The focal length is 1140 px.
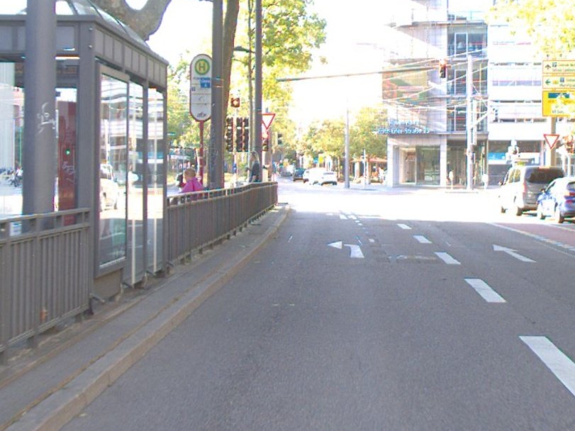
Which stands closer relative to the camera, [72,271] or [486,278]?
[72,271]

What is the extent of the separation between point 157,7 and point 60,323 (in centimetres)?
823

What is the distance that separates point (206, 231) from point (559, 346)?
373 inches

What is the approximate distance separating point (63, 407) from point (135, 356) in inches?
79.0

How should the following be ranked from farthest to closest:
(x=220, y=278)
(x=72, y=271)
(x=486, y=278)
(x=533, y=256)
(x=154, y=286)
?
1. (x=533, y=256)
2. (x=486, y=278)
3. (x=220, y=278)
4. (x=154, y=286)
5. (x=72, y=271)

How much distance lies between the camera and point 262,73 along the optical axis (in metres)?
36.4

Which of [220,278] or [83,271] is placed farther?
[220,278]

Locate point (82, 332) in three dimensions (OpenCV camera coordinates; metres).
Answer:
(-1.73, 0.94, 9.95)

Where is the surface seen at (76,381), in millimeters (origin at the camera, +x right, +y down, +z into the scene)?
(-1429, 1070, 8004)

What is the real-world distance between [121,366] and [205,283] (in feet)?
19.9

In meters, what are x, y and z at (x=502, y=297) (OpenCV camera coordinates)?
(2.71, 0.99, 14.33)

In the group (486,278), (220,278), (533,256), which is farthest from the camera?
(533,256)

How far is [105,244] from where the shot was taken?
10815 millimetres

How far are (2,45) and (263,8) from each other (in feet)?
102

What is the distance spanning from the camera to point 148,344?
9736 mm

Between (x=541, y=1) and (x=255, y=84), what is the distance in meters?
16.4

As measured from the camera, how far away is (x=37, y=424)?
6.48 metres

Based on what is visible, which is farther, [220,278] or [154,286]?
[220,278]

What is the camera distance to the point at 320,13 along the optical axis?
1591 inches

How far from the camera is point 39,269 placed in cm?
875

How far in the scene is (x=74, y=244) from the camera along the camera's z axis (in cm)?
984

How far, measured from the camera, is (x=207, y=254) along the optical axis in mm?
18388

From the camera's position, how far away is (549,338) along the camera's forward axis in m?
10.7
